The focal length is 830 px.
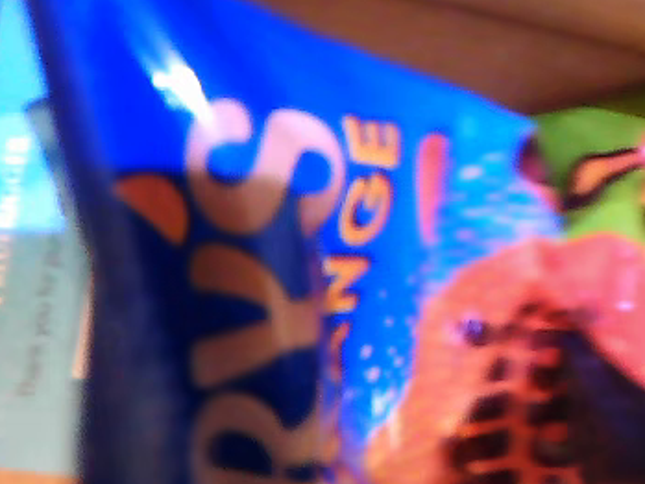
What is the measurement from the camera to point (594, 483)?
0.112 m

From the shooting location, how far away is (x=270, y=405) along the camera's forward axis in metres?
0.095

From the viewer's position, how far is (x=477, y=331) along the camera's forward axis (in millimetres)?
128

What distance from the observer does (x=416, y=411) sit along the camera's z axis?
0.411ft

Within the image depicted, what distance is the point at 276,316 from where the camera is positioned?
97 millimetres

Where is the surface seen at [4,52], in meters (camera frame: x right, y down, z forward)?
(-0.054, -0.033, 0.147)

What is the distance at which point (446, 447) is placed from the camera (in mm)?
125

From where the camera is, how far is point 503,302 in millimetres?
129

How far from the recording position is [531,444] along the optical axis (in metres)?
0.123

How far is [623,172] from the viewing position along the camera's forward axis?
0.141 meters

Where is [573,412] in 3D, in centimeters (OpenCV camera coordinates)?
(3.6, 2.4, 11.8)
